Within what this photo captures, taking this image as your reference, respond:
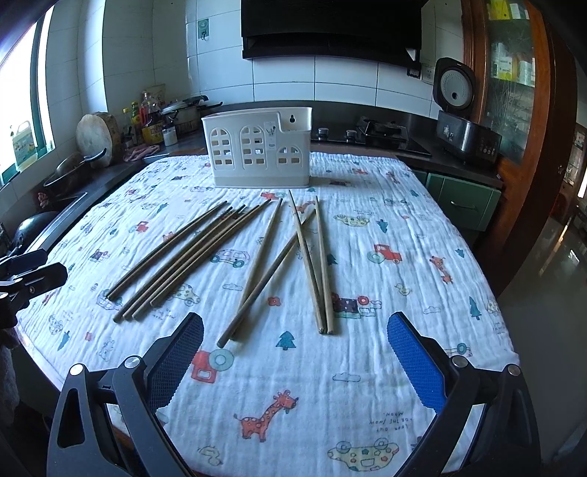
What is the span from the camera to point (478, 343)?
157 millimetres

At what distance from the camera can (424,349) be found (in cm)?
6.9

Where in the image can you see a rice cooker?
(457, 113)

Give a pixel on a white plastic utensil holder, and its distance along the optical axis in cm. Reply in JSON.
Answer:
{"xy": [256, 146], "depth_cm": 37.2}

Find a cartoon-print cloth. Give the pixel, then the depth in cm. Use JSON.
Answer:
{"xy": [368, 369], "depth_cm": 15.7}

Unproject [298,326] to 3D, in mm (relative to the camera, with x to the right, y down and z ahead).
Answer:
(5, 79, 194)

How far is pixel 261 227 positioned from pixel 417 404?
0.278 m

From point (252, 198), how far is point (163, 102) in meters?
1.284

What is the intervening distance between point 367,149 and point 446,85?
0.702 meters

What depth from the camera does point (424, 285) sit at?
0.224 meters

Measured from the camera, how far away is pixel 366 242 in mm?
285

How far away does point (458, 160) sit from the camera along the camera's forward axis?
75.9cm

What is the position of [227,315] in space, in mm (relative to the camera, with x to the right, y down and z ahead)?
(-63, 73, 203)

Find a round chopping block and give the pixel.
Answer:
(96,137)

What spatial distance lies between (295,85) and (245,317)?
1219mm

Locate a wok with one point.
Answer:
(64, 165)

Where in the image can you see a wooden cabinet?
(516, 73)

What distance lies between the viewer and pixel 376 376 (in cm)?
15.2

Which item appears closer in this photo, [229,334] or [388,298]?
[229,334]

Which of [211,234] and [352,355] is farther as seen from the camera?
[211,234]

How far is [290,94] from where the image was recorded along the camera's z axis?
106.3 centimetres

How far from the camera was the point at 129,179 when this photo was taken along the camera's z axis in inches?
29.18

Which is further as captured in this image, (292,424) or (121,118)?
(121,118)
